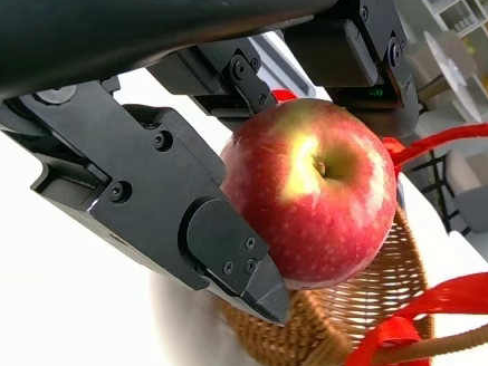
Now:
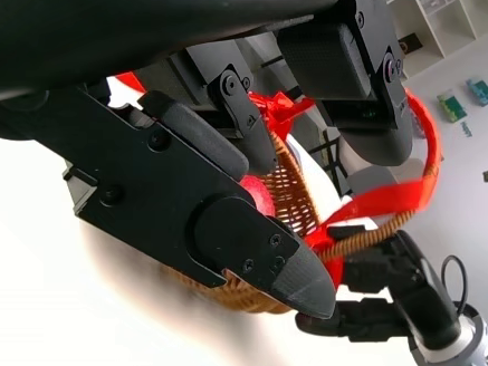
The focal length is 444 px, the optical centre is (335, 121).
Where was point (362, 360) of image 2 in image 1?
out of view
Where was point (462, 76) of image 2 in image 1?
out of view
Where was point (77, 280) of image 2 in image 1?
[141, 349]
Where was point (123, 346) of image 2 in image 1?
out of view
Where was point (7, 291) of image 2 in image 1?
out of view
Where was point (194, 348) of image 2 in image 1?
out of view
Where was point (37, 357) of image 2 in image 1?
out of view
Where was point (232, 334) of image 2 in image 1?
out of view
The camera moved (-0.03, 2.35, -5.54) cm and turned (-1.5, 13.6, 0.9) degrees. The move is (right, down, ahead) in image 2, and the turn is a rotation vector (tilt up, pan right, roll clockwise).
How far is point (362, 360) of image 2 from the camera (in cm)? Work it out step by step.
Same point in image 1: out of view, so can't triangulate
Depth by eye ~ 55.3 cm
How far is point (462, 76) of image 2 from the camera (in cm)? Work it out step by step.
Same point in image 1: out of view, so can't triangulate
Depth by eye ~ 398.3 cm
